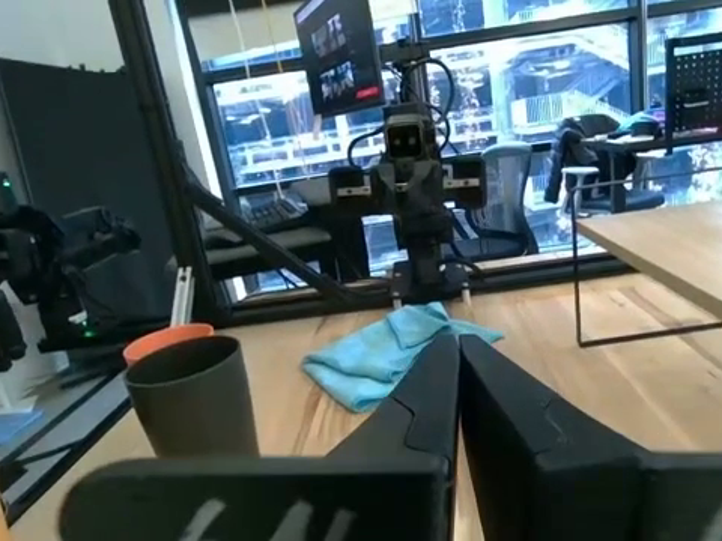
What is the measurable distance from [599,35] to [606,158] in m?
1.245

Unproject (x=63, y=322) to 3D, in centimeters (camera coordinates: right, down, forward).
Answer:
(-48.8, 8.6, 85.9)

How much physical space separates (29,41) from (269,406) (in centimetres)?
327.9

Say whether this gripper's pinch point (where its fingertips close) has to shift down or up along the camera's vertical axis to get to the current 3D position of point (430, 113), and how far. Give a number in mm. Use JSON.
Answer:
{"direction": "up", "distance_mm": 225}

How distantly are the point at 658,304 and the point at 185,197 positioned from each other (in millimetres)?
699

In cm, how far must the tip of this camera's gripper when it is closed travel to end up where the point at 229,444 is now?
28.7

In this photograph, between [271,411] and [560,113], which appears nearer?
[271,411]

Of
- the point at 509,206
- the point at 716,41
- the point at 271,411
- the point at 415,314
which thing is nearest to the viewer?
the point at 271,411

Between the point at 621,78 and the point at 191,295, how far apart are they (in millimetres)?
3730

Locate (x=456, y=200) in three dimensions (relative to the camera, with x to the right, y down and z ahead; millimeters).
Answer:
(117, -85, 584)

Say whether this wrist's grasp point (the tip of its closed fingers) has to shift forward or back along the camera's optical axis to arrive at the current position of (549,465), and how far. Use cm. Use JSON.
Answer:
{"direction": "back", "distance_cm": 5.3}

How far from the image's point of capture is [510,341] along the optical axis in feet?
1.910

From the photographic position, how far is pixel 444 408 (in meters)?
0.069

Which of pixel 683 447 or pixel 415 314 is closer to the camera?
pixel 683 447

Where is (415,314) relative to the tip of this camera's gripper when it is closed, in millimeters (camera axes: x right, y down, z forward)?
(53, 41, 549)

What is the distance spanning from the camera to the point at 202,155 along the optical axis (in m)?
3.631

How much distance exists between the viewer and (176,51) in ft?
11.643

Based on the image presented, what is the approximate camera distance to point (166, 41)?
3488 millimetres

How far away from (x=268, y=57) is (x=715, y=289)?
147.69 inches

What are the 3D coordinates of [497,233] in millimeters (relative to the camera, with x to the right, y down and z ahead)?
(845, -228, 2942)

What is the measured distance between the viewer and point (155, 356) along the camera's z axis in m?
0.380

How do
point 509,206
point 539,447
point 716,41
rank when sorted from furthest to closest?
point 509,206, point 716,41, point 539,447

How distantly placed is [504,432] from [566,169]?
3641 mm

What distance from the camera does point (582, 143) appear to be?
3067 millimetres

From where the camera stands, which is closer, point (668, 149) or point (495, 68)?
point (668, 149)

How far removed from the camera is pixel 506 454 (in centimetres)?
6.7

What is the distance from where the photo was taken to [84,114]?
3061 millimetres
